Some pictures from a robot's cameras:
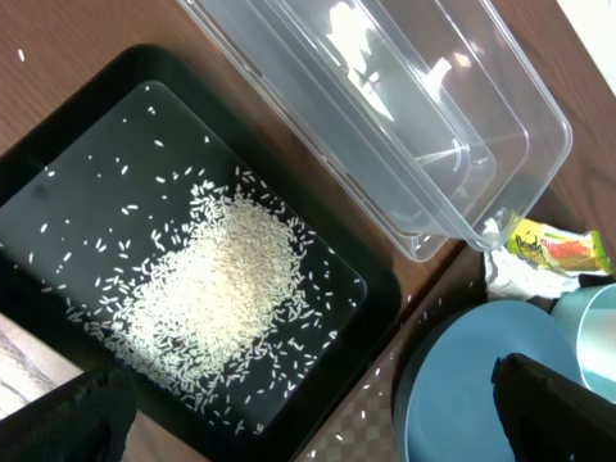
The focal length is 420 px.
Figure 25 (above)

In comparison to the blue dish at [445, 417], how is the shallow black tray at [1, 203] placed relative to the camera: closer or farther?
Closer.
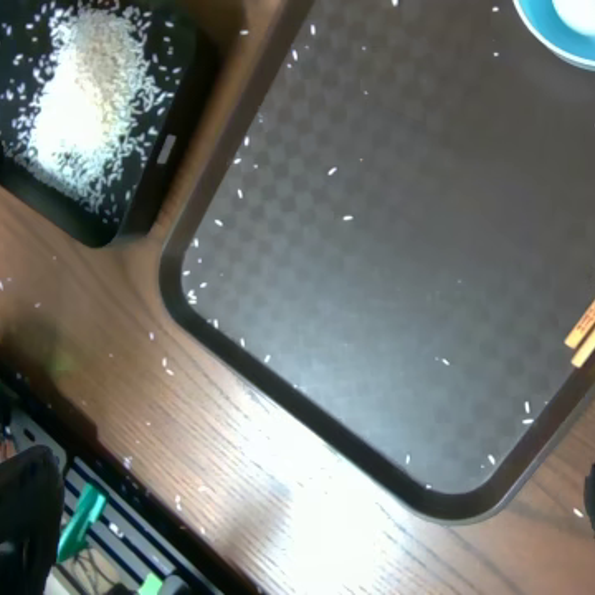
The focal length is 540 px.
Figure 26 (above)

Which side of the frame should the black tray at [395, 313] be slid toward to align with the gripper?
Left.
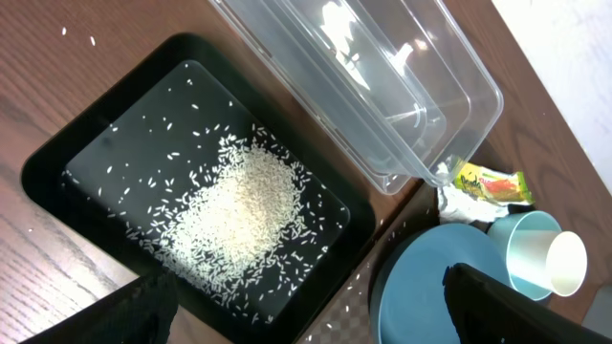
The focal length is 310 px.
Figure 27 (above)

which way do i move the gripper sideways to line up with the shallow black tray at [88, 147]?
Left.
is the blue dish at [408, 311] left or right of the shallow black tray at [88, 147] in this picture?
Right.
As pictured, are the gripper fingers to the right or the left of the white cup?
Left.
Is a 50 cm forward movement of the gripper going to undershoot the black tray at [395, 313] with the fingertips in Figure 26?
Nope.
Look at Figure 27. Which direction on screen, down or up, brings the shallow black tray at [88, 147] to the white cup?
Down.
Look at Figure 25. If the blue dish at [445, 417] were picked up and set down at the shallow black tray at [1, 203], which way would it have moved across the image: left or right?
Left.
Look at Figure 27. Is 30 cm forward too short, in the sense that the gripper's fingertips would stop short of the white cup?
Nope.
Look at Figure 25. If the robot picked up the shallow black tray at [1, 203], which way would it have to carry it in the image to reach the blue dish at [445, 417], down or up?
Down.
